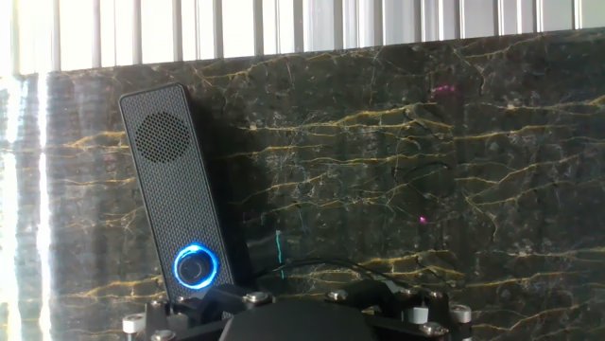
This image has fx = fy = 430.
<question>The surface at <202, 247> and the surface at <28, 170>: distance?</question>
<answer>Straight-line distance, the surface at <202, 247> to the surface at <28, 170>: 19.8 centimetres.</answer>
<question>Figure out whether the surface at <202, 247> or the surface at <129, 281> is nearer the camera.</question>
<answer>Comparing the surface at <129, 281> and the surface at <202, 247>, the smaller distance from the camera belongs to the surface at <202, 247>.</answer>
<question>Are the camera and the surface at <2, 319> separated by more than 57 centimetres? (yes/no)</question>
<answer>no</answer>
